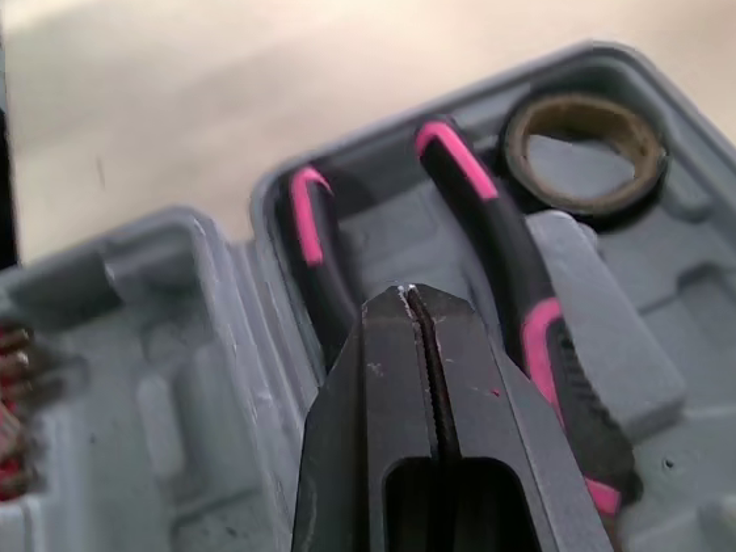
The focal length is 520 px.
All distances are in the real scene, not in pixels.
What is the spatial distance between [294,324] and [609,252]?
82 mm

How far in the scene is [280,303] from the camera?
0.13 meters

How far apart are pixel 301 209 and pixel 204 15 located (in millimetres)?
124

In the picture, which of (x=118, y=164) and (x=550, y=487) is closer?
(x=550, y=487)

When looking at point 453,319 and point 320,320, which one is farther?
point 320,320

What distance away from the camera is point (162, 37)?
20.4 cm

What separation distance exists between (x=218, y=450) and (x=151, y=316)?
1.75 inches

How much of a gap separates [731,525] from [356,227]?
0.354ft

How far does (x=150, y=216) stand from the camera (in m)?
0.14

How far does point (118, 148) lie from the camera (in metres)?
0.18

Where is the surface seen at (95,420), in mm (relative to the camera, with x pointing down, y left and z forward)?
(38, 73, 136)

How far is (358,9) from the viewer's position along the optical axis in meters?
0.19

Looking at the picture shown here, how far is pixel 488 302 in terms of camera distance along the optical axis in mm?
132

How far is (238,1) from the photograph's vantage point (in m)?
0.21

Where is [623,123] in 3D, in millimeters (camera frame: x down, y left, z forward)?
(-42, -71, 141)

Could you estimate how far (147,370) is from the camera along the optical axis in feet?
0.45

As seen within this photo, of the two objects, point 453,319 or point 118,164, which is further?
point 118,164

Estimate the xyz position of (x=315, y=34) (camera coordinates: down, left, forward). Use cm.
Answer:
(-9.2, 2.0, 19.1)

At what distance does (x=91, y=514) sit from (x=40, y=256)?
8.7cm

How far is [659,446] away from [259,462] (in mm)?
87

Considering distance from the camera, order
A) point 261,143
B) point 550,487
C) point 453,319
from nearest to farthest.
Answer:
point 550,487, point 453,319, point 261,143

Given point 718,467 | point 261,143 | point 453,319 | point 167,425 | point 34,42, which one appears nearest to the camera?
point 453,319

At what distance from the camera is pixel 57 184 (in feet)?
0.59
